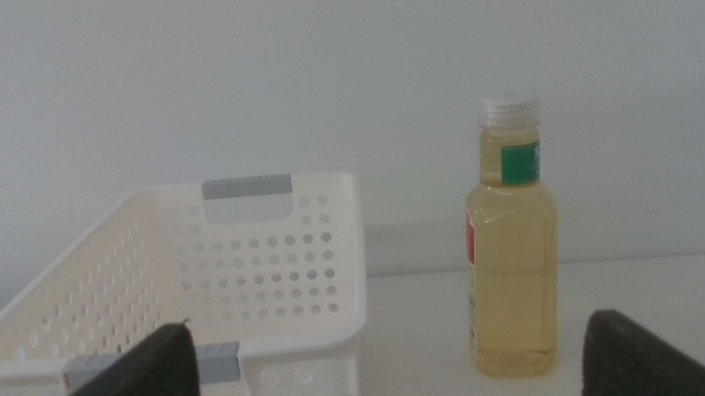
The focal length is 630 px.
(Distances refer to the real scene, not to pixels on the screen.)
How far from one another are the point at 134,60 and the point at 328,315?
0.942 ft

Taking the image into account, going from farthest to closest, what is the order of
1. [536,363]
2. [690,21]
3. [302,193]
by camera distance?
[690,21] > [302,193] > [536,363]

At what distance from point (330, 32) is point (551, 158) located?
24.2 centimetres

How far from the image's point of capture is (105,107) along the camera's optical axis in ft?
1.96

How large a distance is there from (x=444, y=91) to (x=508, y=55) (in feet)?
0.22

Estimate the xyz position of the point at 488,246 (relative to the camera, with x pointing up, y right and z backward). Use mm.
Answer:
(-33, 92, -424)

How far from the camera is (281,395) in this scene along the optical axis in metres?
0.28

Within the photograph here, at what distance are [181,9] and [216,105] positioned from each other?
8.8cm

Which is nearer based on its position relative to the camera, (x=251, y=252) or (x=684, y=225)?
(x=251, y=252)

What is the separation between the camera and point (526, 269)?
0.43 meters

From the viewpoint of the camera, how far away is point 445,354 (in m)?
0.49

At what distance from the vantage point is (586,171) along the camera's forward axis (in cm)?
61.0

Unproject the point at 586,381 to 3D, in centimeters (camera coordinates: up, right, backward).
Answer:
(-3.4, 4.3, -11.6)

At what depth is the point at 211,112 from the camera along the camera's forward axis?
597 millimetres

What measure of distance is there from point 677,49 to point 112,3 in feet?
1.65

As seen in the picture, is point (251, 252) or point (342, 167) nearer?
point (251, 252)

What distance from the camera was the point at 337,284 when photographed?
536 millimetres

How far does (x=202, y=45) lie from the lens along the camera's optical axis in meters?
0.57

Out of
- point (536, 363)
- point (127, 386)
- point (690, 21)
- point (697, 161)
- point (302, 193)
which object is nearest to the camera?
point (127, 386)

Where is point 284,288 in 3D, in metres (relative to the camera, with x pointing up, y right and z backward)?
(-0.077, -0.057, -0.535)

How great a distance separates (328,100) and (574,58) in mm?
229

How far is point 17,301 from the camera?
0.33 meters

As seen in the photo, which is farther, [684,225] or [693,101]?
[684,225]
